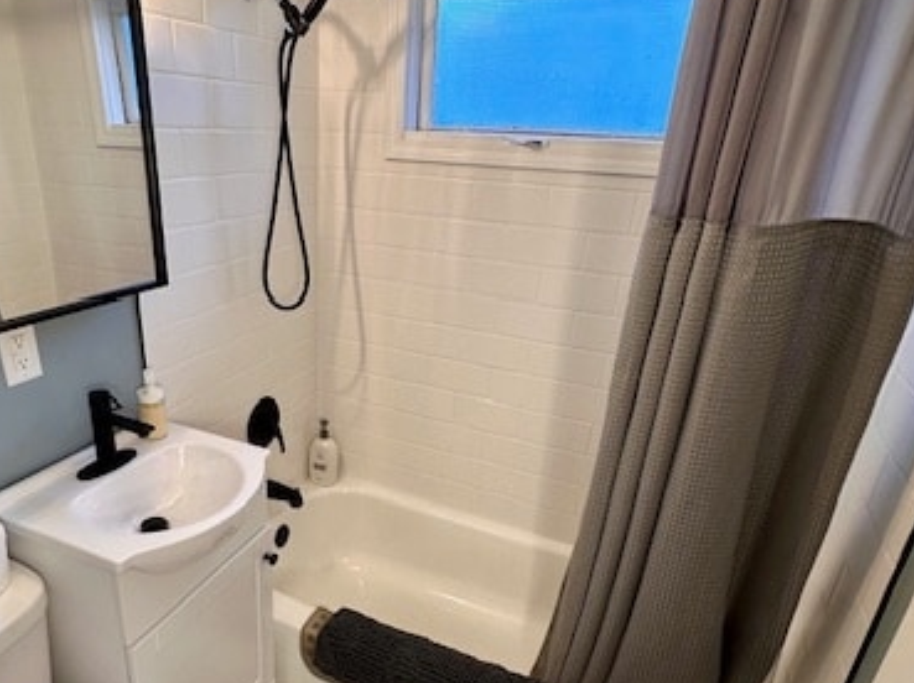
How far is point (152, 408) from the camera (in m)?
1.516
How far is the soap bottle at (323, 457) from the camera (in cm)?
242.3
